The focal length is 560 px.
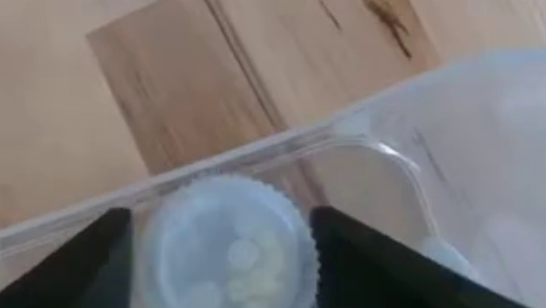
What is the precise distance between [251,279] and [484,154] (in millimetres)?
94

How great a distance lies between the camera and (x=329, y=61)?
0.162m

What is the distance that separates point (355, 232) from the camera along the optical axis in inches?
3.72

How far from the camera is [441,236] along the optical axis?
0.546 feet

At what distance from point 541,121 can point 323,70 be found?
0.061m

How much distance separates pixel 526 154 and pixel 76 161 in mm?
126

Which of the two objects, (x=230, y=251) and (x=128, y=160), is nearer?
(x=230, y=251)

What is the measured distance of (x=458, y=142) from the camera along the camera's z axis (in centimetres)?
16.6

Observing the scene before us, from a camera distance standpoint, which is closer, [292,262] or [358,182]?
[292,262]

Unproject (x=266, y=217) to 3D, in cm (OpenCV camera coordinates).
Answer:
(-0.1, 1.1, 10.1)

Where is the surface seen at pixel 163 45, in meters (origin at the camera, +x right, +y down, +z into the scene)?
(-0.032, -0.031, 0.158)

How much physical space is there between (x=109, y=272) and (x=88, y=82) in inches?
3.56

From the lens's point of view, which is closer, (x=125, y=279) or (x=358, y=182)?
(x=125, y=279)

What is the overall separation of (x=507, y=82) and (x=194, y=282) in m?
0.113

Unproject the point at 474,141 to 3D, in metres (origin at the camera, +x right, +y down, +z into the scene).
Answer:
(0.055, -0.004, 0.167)

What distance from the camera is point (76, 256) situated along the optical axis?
0.078m

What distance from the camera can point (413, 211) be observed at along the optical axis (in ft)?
0.543

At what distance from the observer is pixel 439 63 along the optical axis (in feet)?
0.543

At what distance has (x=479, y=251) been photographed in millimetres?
167

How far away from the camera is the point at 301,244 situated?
0.339 ft
